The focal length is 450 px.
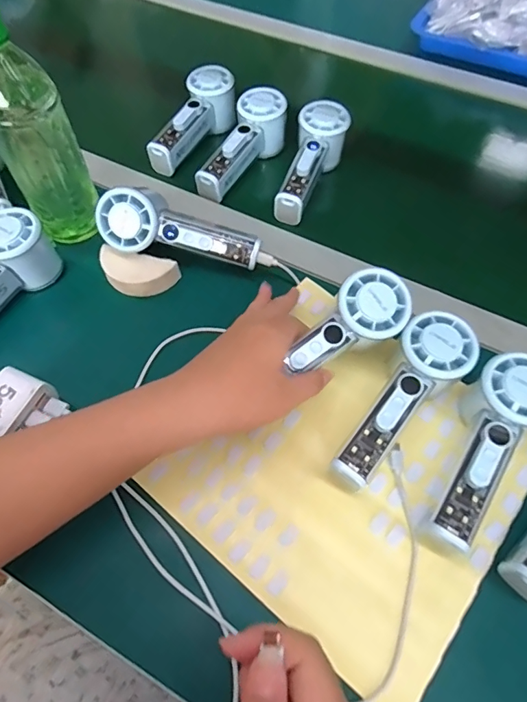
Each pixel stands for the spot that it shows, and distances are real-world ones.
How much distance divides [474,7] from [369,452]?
73.7 centimetres

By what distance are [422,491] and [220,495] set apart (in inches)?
6.09

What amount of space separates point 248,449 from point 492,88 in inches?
26.39

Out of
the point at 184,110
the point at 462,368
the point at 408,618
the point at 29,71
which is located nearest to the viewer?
the point at 408,618

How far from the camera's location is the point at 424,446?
0.360m

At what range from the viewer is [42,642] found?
0.394 metres

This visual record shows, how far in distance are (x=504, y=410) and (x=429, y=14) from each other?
0.704 meters

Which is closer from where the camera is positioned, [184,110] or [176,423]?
[176,423]

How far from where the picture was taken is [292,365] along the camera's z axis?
34.2 cm

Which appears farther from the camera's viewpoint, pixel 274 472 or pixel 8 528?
pixel 274 472

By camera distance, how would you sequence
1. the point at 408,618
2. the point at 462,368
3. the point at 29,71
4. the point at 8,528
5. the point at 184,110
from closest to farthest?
1. the point at 8,528
2. the point at 408,618
3. the point at 462,368
4. the point at 29,71
5. the point at 184,110

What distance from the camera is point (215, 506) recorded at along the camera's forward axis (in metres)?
0.336

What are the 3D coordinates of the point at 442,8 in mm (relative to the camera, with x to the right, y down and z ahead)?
(284, -543, 707)

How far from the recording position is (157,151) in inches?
19.94

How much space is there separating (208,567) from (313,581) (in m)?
0.075

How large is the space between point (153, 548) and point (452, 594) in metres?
0.212

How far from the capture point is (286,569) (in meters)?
0.311

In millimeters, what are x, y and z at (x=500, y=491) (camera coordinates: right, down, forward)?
(182, 108, 342)

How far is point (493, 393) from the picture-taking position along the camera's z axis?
0.326 metres

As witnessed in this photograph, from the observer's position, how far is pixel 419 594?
30.8 cm

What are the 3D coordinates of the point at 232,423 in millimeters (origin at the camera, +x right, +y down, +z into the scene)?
(-20, 48, 297)

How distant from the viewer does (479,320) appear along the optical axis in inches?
17.15

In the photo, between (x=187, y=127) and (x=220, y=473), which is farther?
(x=187, y=127)
